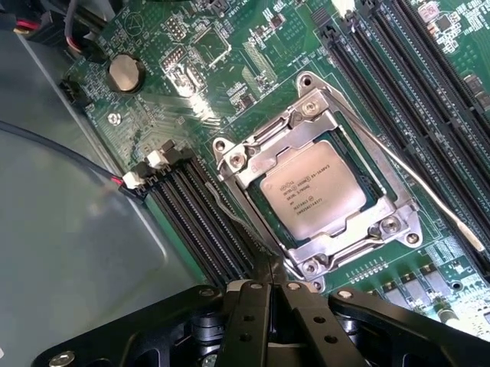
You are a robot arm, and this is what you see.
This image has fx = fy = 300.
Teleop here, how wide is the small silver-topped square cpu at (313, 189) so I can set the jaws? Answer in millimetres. 43 millimetres
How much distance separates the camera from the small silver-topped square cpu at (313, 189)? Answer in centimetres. 15.2 centimetres
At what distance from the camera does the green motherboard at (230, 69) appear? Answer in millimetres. 160 millimetres
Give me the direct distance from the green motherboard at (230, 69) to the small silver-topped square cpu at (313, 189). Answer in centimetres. 7.7 centimetres
